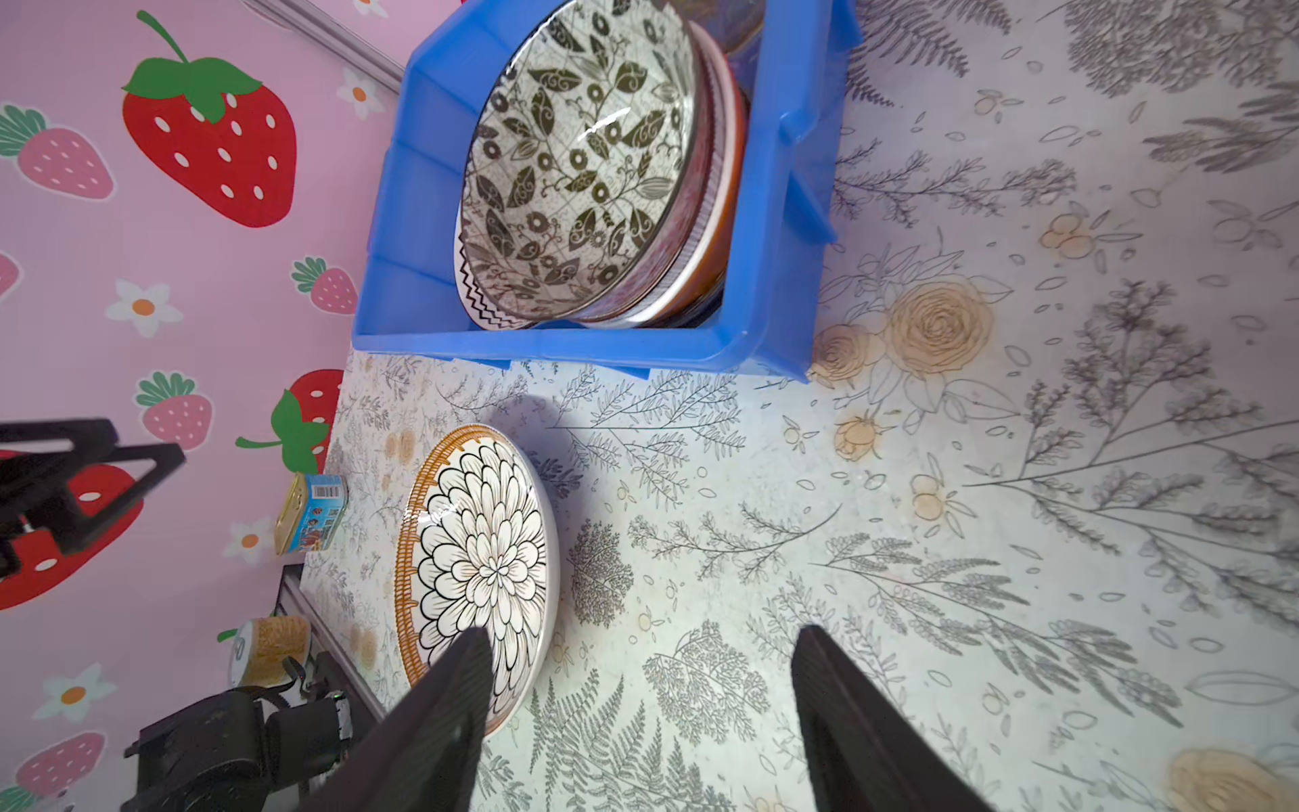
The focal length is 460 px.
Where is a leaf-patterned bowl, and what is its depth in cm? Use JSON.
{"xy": [475, 573], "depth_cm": 37.0}
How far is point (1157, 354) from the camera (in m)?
0.15
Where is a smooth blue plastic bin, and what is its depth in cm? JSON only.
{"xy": [755, 340], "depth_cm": 15.0}
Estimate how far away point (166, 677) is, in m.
0.60
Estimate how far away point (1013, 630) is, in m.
0.17
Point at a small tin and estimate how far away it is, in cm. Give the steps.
Position in the image: (318, 494)
Opposite edges: (296, 551), (326, 475)
Apparent size = sqrt((326 - 296)**2 + (551 - 475)**2) = 82 px
Actual size ~ 9.7 cm
Distance = focal length * actual size / apparent size = 460 * 9.7 / 82 = 54.4 cm
